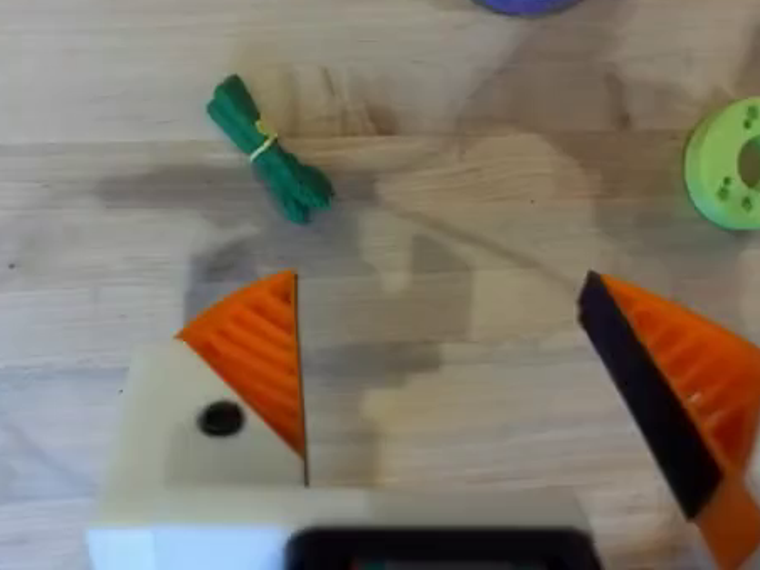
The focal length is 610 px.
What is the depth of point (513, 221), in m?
0.418
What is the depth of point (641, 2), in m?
0.418
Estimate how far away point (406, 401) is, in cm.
41.8
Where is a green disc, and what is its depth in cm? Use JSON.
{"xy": [744, 197], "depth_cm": 41.4}
